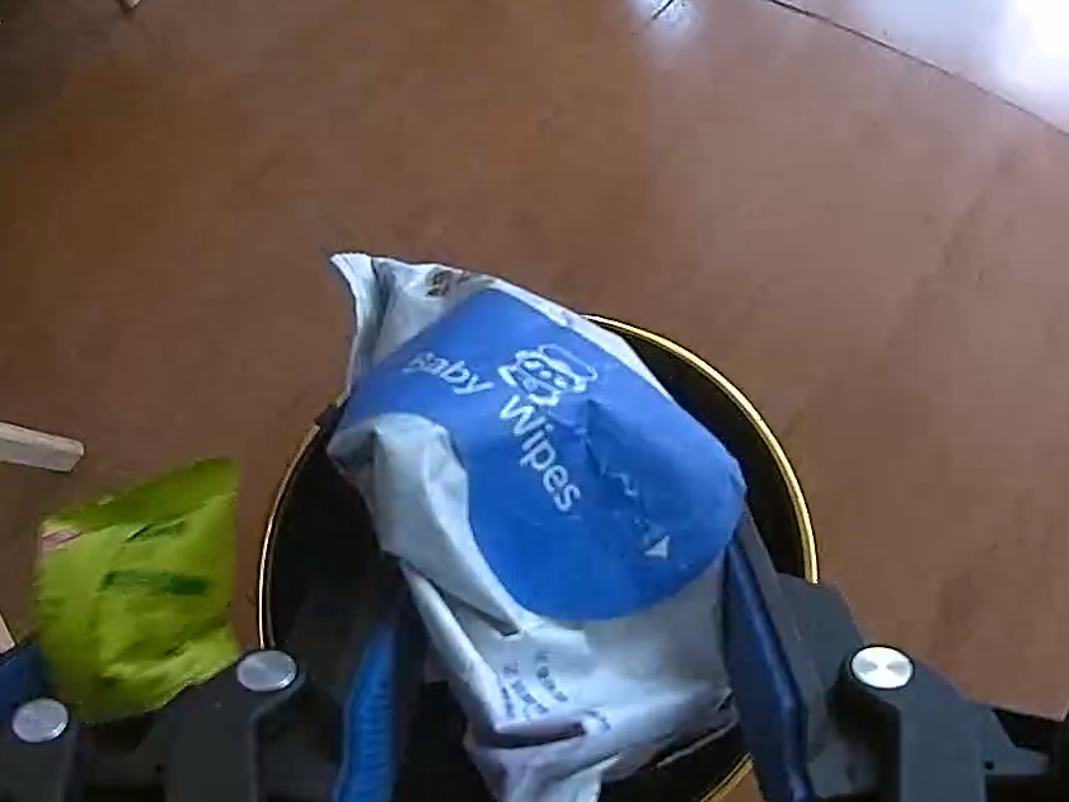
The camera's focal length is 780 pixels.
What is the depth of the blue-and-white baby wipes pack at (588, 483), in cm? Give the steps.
True size ≈ 4.3 cm
Edge pixels: (403, 569), (704, 431)
Size in the image = √((704 - 403)² + (569 - 431)²) = 331 px
Depth = focal length · true size / size in the image = 780 · 4.3 / 331 = 10.1 cm
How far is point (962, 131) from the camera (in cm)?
66.8
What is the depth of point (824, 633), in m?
0.083
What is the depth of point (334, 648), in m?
0.082
